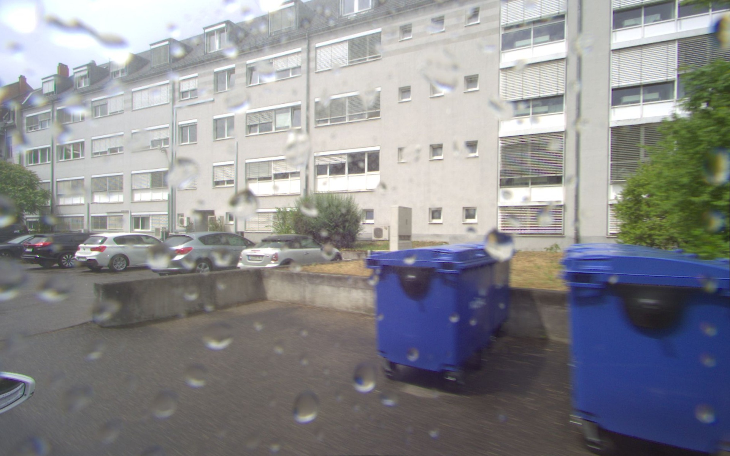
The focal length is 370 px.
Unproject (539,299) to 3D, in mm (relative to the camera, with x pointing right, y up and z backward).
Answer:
(2421, -861, -5201)

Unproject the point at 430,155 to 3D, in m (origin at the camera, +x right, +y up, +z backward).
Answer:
(3.30, 3.86, -18.88)

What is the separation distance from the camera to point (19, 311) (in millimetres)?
6528

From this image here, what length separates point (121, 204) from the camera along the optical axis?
2961cm

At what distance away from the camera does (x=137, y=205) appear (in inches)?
1133

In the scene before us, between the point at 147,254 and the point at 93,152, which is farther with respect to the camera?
the point at 93,152

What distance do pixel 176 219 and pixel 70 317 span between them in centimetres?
2287

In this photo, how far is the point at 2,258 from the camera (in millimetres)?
17222

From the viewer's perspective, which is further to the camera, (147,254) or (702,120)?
(147,254)

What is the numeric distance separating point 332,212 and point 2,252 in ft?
51.0

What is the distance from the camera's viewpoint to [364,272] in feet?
25.3

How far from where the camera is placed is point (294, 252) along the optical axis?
10693mm

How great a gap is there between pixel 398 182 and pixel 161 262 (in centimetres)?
1189

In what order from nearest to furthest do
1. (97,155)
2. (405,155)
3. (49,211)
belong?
(405,155) → (97,155) → (49,211)

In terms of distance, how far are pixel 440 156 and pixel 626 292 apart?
56.2 ft

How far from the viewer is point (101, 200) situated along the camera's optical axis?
30813 millimetres

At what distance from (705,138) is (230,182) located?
78.1 ft

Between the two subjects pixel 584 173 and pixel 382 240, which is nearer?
pixel 584 173

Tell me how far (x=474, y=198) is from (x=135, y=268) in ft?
48.3

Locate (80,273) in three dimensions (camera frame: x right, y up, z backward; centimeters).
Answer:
(-948, -123, -1241)

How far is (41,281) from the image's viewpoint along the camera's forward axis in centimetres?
1080

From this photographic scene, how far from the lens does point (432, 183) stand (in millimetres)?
18759

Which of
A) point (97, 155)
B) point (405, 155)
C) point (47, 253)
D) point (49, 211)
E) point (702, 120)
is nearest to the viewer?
point (702, 120)
